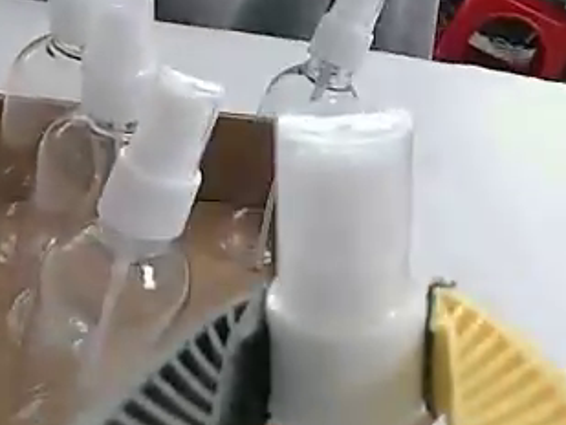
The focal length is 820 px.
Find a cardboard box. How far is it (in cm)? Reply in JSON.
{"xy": [239, 160], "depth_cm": 39.3}
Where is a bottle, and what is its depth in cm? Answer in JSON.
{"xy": [116, 281], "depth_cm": 22.6}
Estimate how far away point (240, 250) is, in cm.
38.9
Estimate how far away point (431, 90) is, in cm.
60.2
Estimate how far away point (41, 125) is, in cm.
29.8
